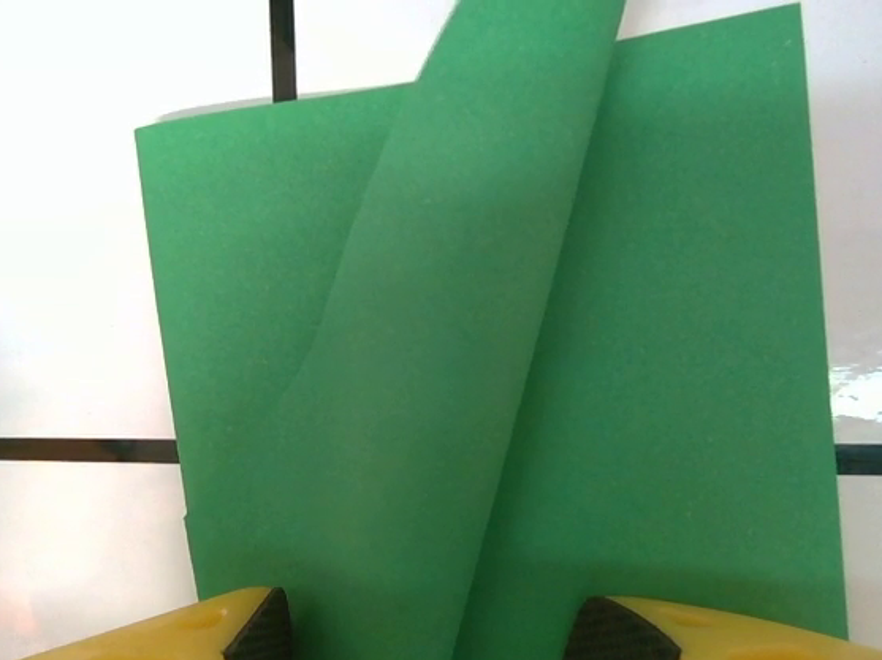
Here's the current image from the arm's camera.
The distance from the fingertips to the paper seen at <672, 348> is 5.0 cm.
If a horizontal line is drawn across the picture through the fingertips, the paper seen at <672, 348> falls above it.
